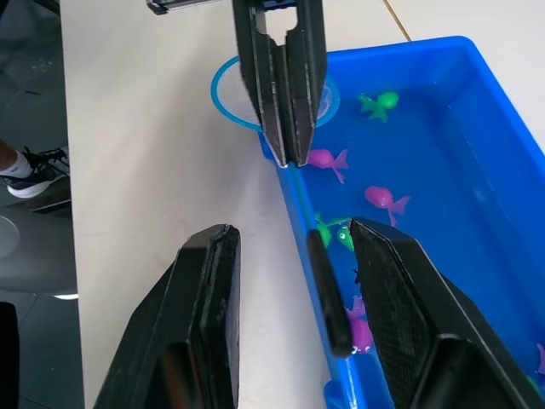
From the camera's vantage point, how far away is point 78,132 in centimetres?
33.0

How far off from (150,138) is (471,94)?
30.5 cm

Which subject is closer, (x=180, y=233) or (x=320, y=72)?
(x=320, y=72)

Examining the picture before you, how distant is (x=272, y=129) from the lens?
13.3 cm

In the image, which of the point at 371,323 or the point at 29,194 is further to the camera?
the point at 29,194

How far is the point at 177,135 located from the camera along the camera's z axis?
1.092ft

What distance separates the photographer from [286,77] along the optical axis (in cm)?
13.0

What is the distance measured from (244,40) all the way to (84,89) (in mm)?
296

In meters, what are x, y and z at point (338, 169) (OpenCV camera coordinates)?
(0.060, -0.028, 0.299)

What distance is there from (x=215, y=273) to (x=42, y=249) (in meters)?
0.457

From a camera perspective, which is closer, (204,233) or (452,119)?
(204,233)

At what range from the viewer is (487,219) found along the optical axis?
288 millimetres

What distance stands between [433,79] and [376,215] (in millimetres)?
153

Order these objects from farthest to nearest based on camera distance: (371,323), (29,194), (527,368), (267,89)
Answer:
1. (29,194)
2. (527,368)
3. (267,89)
4. (371,323)

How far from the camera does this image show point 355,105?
1.074 ft

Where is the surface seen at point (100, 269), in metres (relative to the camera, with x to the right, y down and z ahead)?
(-0.144, 0.057, 0.280)

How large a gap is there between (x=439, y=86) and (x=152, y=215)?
0.301m

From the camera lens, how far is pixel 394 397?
73 millimetres

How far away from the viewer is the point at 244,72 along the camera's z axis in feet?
0.427

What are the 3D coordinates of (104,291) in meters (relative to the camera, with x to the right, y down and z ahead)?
(-0.138, 0.074, 0.273)

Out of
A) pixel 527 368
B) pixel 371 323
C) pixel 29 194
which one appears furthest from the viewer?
pixel 29 194

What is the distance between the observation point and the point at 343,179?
0.967 feet

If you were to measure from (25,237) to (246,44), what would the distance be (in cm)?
41.8
